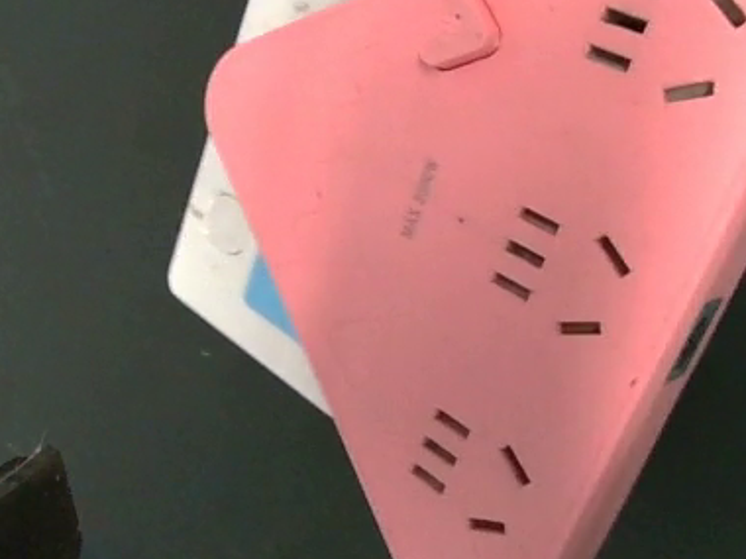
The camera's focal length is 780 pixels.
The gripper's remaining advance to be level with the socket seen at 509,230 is 2 inches.
